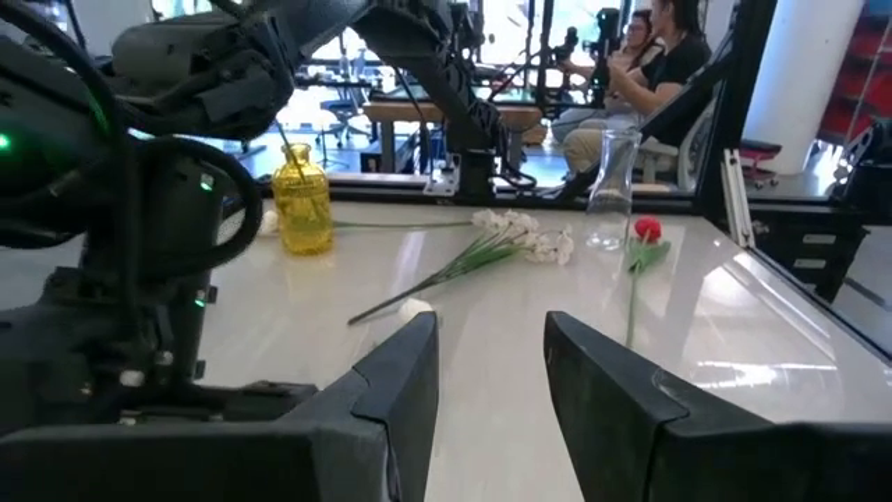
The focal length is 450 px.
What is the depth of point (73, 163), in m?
0.17
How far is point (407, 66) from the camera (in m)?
0.47
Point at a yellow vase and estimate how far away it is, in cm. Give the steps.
Location: (301, 197)
Edge pixels: (293, 145), (311, 254)
Apparent size = √((311 − 293)² + (254 − 145)²) = 110 px
Actual size ≈ 12.8 cm
Distance = focal length × actual size / apparent size = 450 × 12.8 / 110 = 52.4 cm
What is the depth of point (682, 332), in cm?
41.1
